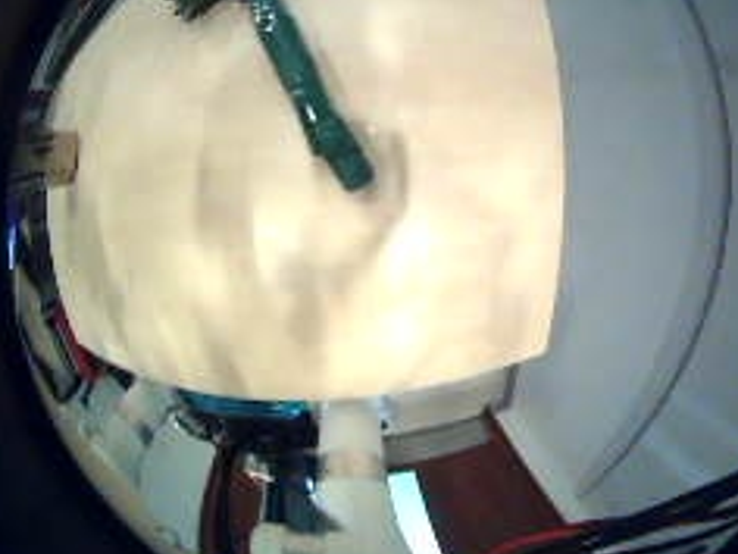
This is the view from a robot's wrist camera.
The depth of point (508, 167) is 23.6cm.
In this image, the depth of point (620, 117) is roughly 24.8cm.
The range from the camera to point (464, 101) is 20.6cm.
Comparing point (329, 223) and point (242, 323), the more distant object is point (242, 323).
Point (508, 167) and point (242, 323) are 40.2cm apart.
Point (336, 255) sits 27.4cm from the camera.
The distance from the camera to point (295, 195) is 24.9cm.
